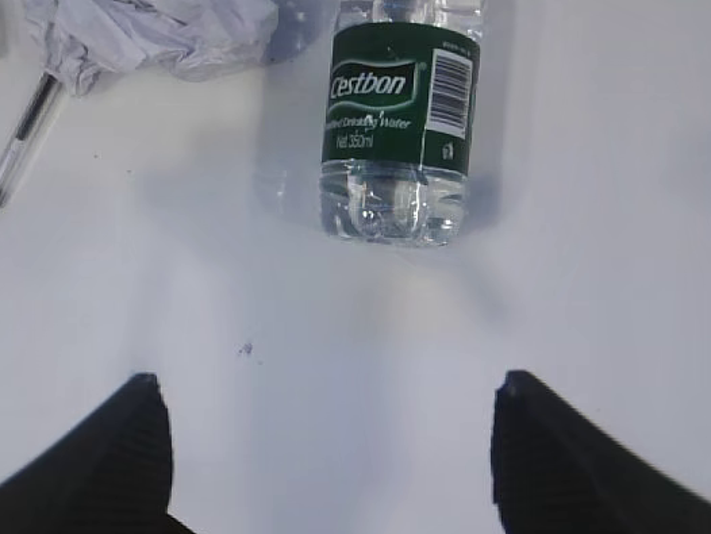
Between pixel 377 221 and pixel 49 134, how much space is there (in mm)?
183

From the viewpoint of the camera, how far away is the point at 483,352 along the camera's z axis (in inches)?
12.06

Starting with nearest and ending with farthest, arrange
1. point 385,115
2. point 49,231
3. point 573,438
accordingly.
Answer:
point 573,438 < point 385,115 < point 49,231

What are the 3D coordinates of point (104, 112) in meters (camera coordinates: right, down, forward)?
(-0.125, -0.077, 0.326)

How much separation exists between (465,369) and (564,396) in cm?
4.4

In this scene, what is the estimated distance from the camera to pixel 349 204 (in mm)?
260

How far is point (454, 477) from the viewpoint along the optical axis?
30.7 cm

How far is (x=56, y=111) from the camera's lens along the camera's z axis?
328 mm

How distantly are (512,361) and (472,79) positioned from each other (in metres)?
0.127

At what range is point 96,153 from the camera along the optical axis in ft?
1.070

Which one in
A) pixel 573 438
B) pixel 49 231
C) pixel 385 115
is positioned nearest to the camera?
pixel 573 438

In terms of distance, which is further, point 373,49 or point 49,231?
point 49,231

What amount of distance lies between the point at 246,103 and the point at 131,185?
0.230 feet

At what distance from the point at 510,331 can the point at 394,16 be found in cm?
14.6

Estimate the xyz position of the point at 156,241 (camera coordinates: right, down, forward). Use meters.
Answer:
(-0.098, -0.013, 0.322)

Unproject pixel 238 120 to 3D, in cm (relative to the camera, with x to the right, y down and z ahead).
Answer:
(-5.7, -7.1, 31.9)

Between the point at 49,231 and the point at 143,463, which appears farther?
the point at 49,231

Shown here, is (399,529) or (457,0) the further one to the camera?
(399,529)

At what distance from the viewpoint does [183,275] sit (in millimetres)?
321

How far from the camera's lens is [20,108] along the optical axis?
1.084 ft

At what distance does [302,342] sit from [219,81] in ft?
0.436

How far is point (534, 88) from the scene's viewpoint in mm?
306

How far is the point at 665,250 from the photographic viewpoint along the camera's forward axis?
0.981 feet
